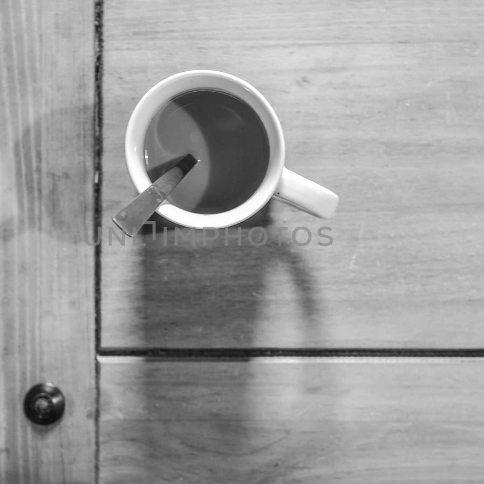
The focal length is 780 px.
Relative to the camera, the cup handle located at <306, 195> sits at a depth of 16 inches.
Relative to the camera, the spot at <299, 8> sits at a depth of 18 inches.
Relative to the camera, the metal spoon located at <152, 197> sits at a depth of 16 inches.
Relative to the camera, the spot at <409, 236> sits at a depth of 18 inches.
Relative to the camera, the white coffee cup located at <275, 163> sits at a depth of 16 inches.
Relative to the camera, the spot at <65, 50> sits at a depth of 18 inches.
